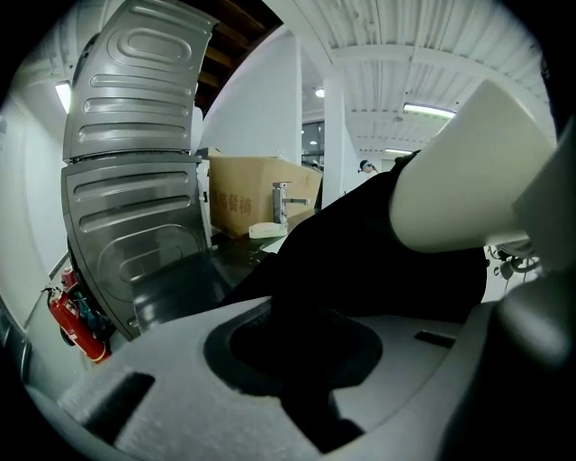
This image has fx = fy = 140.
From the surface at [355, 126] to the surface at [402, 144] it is 6 feet.
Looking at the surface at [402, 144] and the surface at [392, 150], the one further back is the surface at [392, 150].
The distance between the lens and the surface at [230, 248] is 1 foot.
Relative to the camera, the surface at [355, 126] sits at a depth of 10 feet.
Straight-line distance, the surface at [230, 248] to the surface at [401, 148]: 20 feet.
